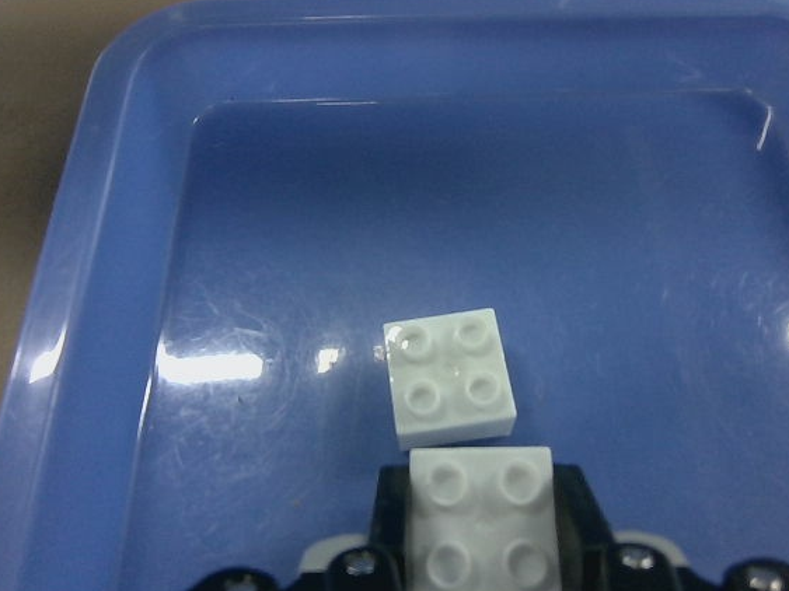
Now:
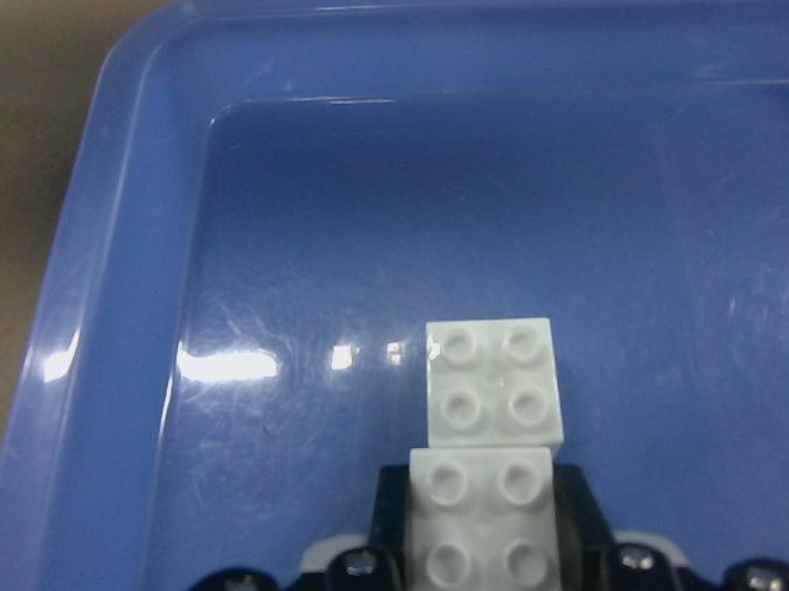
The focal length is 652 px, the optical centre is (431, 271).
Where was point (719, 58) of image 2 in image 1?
[662, 68]
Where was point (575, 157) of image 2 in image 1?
[529, 157]
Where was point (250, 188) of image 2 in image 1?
[230, 182]
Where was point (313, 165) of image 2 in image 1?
[288, 162]
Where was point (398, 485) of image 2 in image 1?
on the gripper
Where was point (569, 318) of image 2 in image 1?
[519, 303]
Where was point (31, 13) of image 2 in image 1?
[25, 17]
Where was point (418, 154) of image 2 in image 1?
[386, 153]
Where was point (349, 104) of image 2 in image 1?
[323, 106]
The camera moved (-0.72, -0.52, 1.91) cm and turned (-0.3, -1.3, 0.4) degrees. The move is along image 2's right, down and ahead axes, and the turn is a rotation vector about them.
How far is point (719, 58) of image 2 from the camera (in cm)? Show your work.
Match in image 1: (662, 68)
Lens distortion: small
With the camera's turn undone = (662, 68) rotated by (0.3, 1.3, -0.4) degrees = (678, 61)
Disparity in x = 678 - 719 = -41 px
Pixels from centre = 678 - 431 = 247 px
Depth = (focal length * move right - pixels from centre * move ahead) / disparity = (652 * (-0.72) - 247 * 1.91) / (-41) = (-469.44 - 471.77) / (-41) = -941.21 / (-41) = 23.0 cm
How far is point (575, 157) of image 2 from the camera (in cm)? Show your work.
Match in image 1: (529, 157)
Lens distortion: small
With the camera's turn undone = (529, 157) rotated by (0.3, 1.3, -0.4) degrees = (543, 152)
Disparity in x = 543 - 575 = -32 px
Pixels from centre = 543 - 431 = 112 px
Depth = (focal length * move right - pixels from centre * move ahead) / disparity = (652 * (-0.72) - 112 * 1.91) / (-32) = (-469.44 - 213.92) / (-32) = -683.36 / (-32) = 21.4 cm
